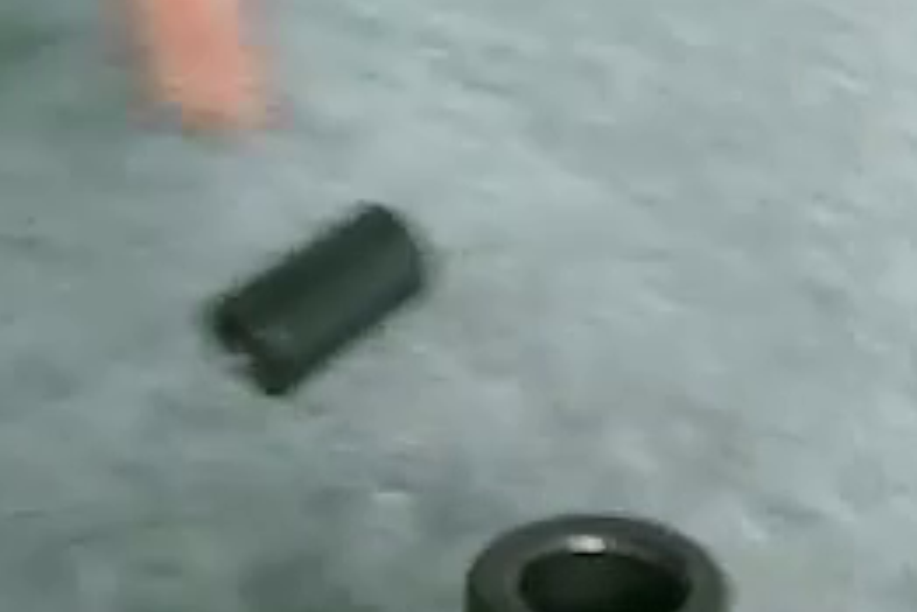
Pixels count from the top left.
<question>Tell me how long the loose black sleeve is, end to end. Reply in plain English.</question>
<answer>3.4 centimeters.</answer>
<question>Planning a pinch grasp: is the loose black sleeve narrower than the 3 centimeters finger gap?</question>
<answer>Yep.</answer>
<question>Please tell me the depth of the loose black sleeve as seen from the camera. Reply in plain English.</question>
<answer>Looks like 23.8 centimeters.</answer>
